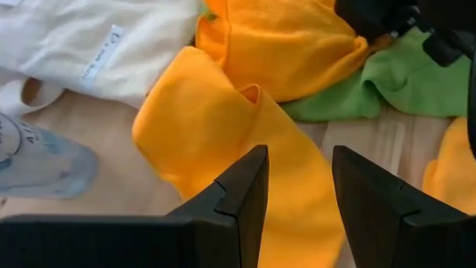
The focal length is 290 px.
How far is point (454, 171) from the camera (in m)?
0.301
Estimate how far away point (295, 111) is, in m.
0.325
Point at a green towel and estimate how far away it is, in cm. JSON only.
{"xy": [423, 88], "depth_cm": 34.3}
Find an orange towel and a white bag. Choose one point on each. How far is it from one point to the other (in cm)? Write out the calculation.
Orange towel: at (203, 121), depth ≈ 27.2 cm
White bag: at (94, 6), depth ≈ 31.6 cm
Offset in the image plane ≈ 18.2 cm
Depth offset = 31.6 - 27.2 = 4.4 cm
Straight-line distance = sqrt(offset in the image plane^2 + depth offset^2) = sqrt(18.2^2 + 4.4^2) = 18.7 cm
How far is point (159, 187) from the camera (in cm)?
30.6
